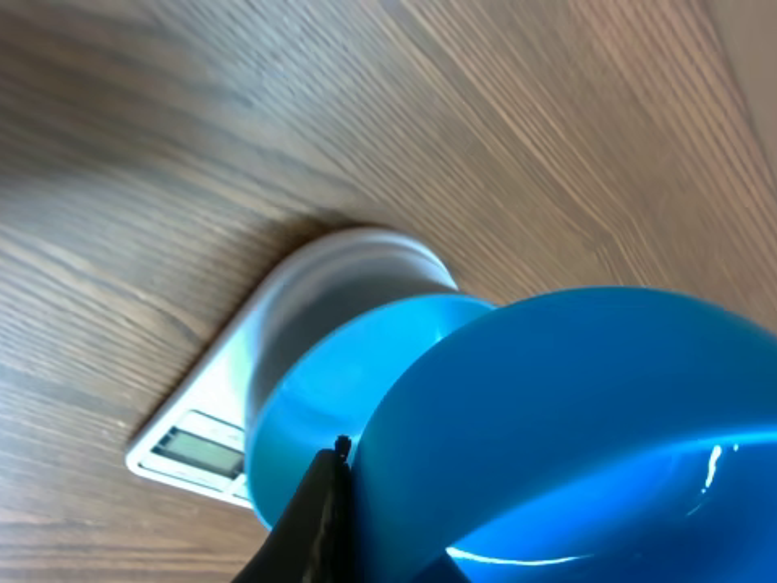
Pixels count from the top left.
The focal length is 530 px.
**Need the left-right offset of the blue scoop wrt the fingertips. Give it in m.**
0.064 to the right

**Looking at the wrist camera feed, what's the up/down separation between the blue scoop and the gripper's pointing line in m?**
0.005 down

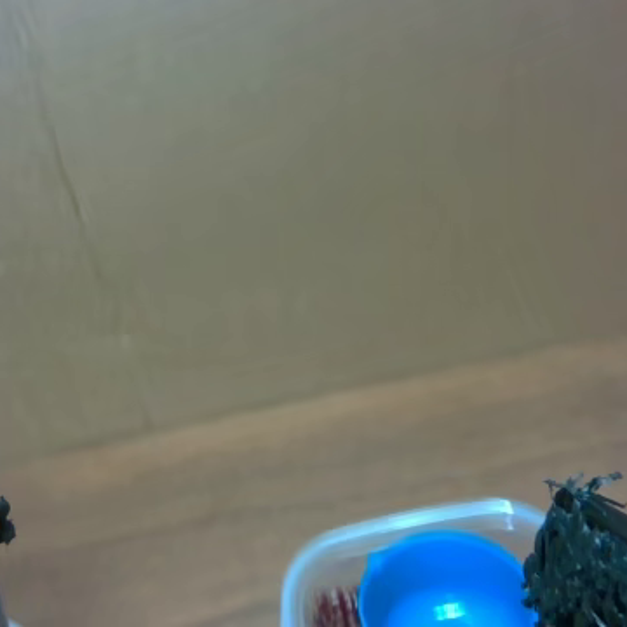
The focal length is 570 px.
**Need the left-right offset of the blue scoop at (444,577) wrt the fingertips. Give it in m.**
0.096 to the right

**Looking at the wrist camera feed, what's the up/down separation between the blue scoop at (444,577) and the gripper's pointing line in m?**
0.197 down

